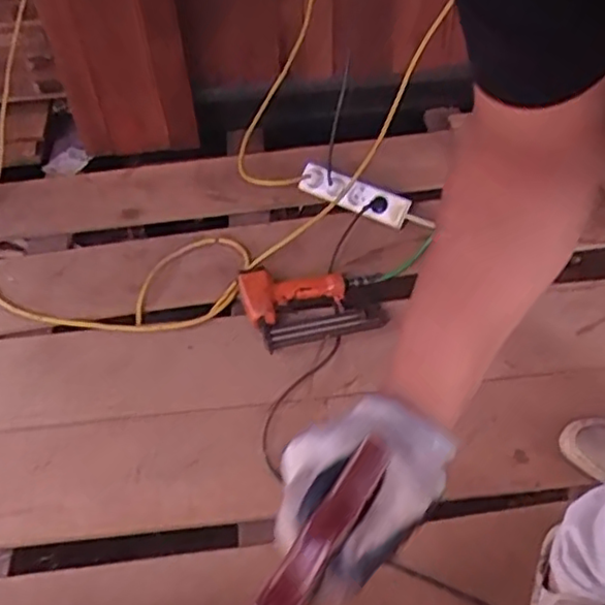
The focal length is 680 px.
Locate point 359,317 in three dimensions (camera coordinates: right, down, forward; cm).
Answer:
(10.4, 2.7, 122.3)

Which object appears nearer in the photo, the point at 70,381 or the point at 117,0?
the point at 70,381

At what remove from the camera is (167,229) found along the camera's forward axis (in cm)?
141.9

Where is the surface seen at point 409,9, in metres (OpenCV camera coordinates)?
(0.226, -0.618, 1.427)

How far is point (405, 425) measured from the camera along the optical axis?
39.8cm

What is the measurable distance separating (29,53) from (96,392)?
0.821m

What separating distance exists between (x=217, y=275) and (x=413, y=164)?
561 mm

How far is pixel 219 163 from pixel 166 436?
2.253 ft

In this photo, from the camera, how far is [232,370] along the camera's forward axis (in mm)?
1158

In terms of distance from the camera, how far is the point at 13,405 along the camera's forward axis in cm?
111.3

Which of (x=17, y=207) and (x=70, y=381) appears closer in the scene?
(x=70, y=381)

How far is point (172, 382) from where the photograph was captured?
1.153 m

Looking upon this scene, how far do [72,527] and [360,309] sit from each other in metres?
0.596

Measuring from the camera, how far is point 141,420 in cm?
110.6

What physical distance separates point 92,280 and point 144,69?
0.474 metres

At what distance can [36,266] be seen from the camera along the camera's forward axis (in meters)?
1.343

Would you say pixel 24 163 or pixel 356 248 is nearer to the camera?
pixel 356 248

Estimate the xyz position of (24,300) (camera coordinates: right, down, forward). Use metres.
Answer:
(-0.524, -0.003, 1.277)

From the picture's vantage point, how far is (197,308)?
1288mm

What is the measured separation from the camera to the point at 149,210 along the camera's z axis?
4.891 ft

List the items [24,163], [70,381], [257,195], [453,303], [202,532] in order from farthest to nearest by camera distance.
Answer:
[24,163] > [257,195] > [70,381] > [202,532] > [453,303]

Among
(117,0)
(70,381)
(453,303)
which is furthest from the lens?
(117,0)

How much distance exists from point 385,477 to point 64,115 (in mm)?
1582
